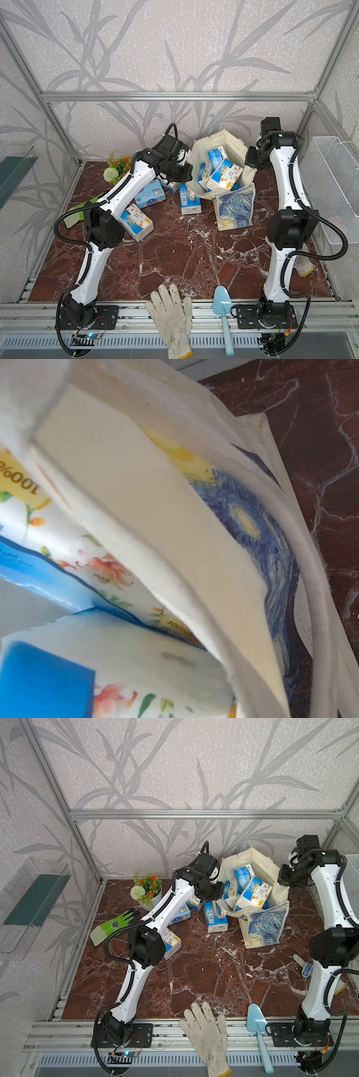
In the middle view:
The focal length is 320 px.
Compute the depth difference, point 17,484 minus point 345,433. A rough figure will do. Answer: -15 centimetres
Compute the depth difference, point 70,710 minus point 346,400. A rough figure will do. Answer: -17 centimetres
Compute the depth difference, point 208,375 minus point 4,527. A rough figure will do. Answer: 23 centimetres
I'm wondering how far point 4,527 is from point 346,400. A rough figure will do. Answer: 31 centimetres
